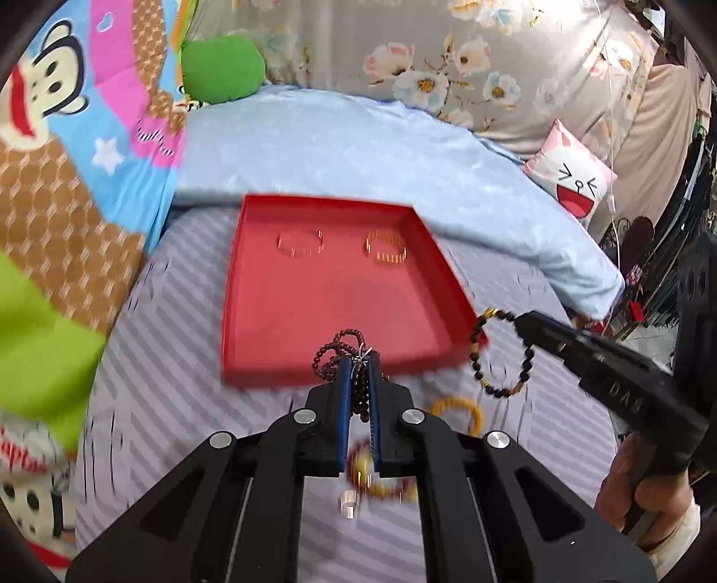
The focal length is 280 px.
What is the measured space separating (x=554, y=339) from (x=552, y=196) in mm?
1084

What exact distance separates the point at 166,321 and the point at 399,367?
23.5cm

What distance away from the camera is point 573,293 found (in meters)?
0.517

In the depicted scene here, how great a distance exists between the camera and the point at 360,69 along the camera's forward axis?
0.796 meters

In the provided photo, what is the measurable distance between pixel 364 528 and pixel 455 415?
0.140m

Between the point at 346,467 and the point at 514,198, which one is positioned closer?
the point at 346,467

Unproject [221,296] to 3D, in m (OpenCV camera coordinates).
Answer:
(-0.147, 0.005, 0.271)

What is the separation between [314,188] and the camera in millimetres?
386

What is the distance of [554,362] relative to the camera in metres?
0.318

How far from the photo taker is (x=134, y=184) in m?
0.283

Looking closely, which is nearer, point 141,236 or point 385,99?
point 141,236

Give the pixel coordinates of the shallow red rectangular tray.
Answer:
(250,367)

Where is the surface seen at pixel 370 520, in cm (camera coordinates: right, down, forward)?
(1.0, 18.4, 16.6)

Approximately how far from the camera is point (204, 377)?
21.1 cm

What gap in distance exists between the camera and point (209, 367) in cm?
21.8

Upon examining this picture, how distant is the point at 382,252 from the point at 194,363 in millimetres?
272

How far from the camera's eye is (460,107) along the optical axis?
91.6cm

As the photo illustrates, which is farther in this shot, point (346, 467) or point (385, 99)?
point (385, 99)
